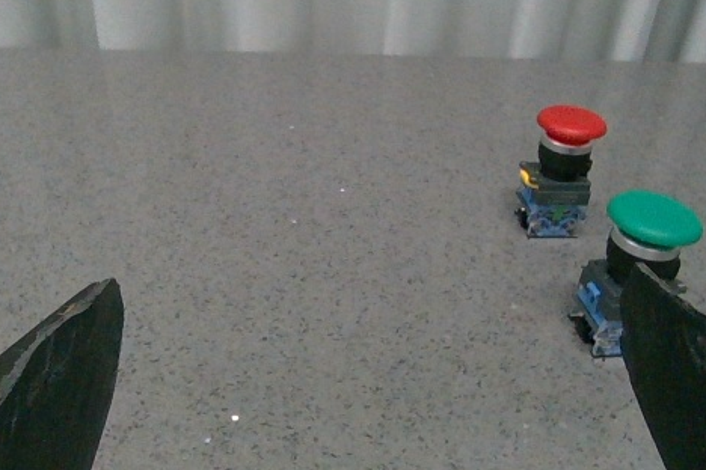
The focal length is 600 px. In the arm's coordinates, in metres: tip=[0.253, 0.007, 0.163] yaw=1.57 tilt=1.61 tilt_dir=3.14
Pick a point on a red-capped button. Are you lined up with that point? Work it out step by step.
Red-capped button: pixel (569, 124)
Spot straight below the gripper: below the picture
Offset right in the picture ≈ 0.142 m
Offset up in the picture ≈ 0.230 m
Picture right, in the arm's axes = (cos(yaw), sin(yaw)) = (cos(1.57), sin(1.57)) = (0.001, 1.000)
Picture up, in the arm's axes = (-sin(yaw), cos(yaw)) = (-1.000, 0.001)
Move = offset right * picture right + offset up * picture up = 0.142 * (0.001, 1.000) + 0.230 * (-1.000, 0.001) = (-0.230, 0.142) m
Target = tip + move = (0.253, 0.007) + (-0.230, 0.142) = (0.023, 0.149) m
Distance to move = sqrt((-0.230)^2 + 0.142^2) = 0.270 m
Lined up (within 0.02 m)? 0.270 >= 0.02, so no
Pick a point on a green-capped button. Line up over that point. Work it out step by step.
Green-capped button: pixel (656, 219)
Spot straight below the gripper: below the picture
Offset right in the picture ≈ 0.147 m
Offset up in the picture ≈ 0.141 m
Picture right, in the arm's axes = (cos(yaw), sin(yaw)) = (cos(1.57), sin(1.57)) = (0.001, 1.000)
Picture up, in the arm's axes = (-sin(yaw), cos(yaw)) = (-1.000, 0.001)
Move = offset right * picture right + offset up * picture up = 0.147 * (0.001, 1.000) + 0.141 * (-1.000, 0.001) = (-0.141, 0.147) m
Target = tip + move = (0.253, 0.007) + (-0.141, 0.147) = (0.112, 0.154) m
Distance to move = sqrt((-0.141)^2 + 0.147^2) = 0.204 m
Already lined up (within 0.02 m)? 0.204 >= 0.02, so no
